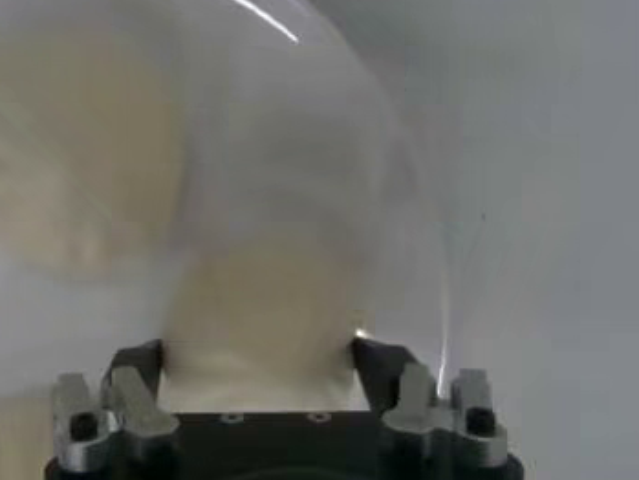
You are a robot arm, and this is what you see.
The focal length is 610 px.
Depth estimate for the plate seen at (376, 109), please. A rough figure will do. roughly 256 millimetres
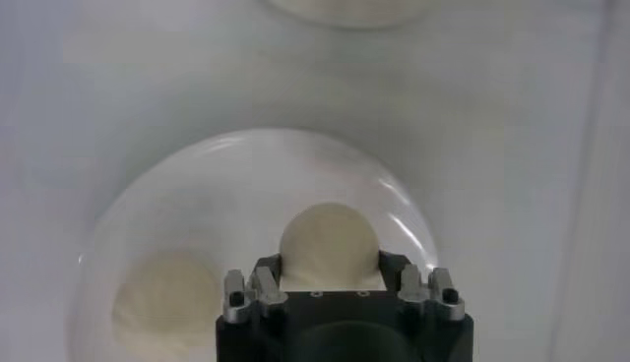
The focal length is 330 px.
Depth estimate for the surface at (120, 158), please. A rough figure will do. roughly 258 millimetres
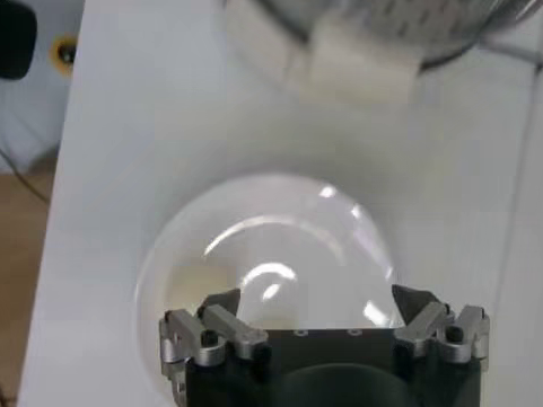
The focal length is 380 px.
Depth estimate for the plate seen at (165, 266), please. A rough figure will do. roughly 426 millimetres
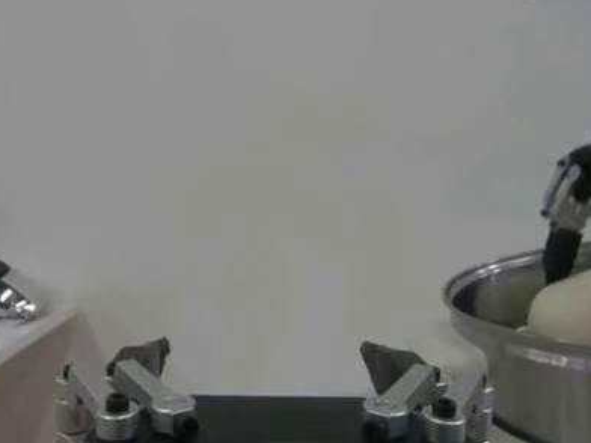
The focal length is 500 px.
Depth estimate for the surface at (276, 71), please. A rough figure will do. roughly 721 millimetres
